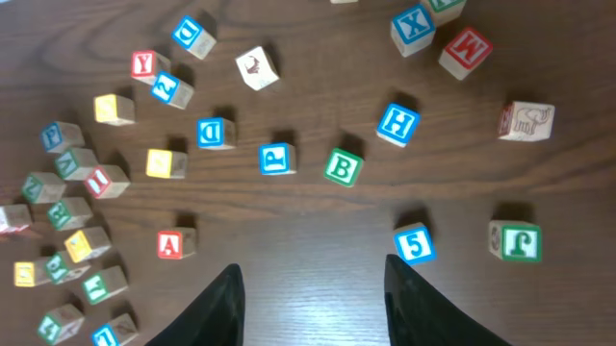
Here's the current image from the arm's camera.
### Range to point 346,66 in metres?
~0.333 m

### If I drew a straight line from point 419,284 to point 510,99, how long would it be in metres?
~0.295 m

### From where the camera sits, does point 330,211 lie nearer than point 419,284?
no

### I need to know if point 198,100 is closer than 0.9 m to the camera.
yes

